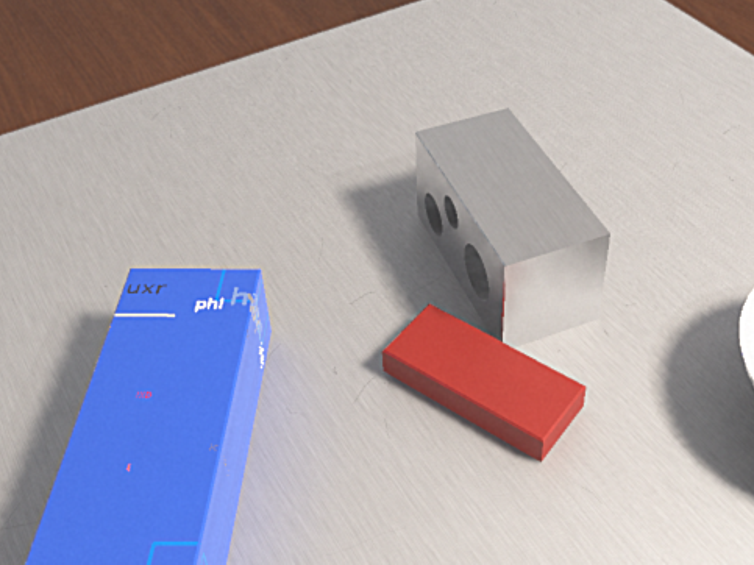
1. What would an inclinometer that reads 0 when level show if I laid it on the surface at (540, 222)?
0 degrees.
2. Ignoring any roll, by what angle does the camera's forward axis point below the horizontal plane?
45 degrees.
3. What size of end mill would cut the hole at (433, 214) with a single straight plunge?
2.0 centimeters.
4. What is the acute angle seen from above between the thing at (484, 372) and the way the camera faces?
49 degrees.
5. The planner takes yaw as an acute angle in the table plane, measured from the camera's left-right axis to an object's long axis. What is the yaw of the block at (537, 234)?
70 degrees.
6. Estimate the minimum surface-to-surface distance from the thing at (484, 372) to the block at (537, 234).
0.5 centimeters.
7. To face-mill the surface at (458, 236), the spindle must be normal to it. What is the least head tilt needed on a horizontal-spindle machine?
0 degrees.
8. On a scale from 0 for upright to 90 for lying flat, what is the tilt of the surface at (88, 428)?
90 degrees.
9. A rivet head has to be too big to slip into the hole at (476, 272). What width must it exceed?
2.4 centimeters.
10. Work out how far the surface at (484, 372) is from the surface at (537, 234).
5.6 centimeters.
